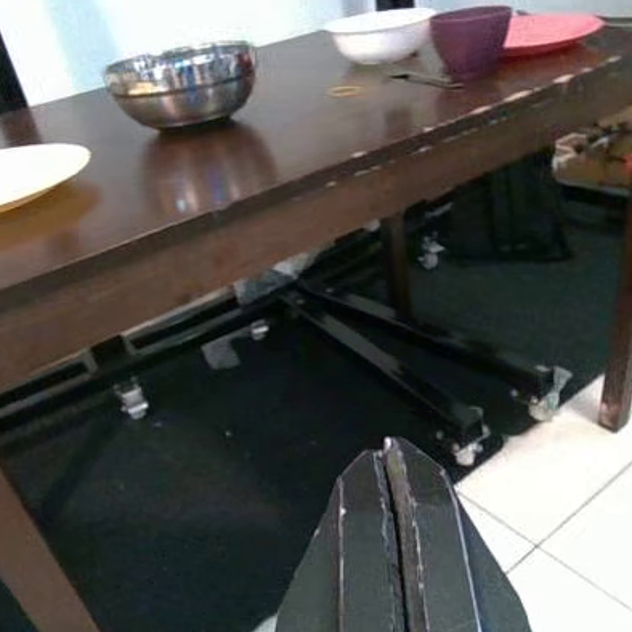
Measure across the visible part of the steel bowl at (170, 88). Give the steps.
Real size ≈ 14.8 cm
Edge pixels: (114, 98), (253, 75)
Size in the image = √((253 − 114)² + (98 − 75)²) = 141 px
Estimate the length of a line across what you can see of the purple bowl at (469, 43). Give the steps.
Real size ≈ 7.3 cm
Edge pixels: (437, 50), (503, 37)
Size in the image = √((503 − 437)² + (50 − 37)²) = 67 px
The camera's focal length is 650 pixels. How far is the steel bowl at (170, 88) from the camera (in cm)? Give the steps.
Distance = focal length × real size / size in the image = 650 × 14.8 / 141 = 68.2 cm
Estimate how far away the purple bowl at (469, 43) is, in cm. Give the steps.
Distance = focal length × real size / size in the image = 650 × 7.3 / 67 = 70.8 cm
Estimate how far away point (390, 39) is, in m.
0.848
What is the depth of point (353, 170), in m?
0.545
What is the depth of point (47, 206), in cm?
54.8
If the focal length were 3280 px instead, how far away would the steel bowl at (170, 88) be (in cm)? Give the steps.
Distance = focal length × real size / size in the image = 3280 × 14.8 / 141 = 344.3 cm
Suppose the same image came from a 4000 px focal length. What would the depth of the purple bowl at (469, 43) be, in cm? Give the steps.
Distance = focal length × real size / size in the image = 4000 × 7.3 / 67 = 435.8 cm
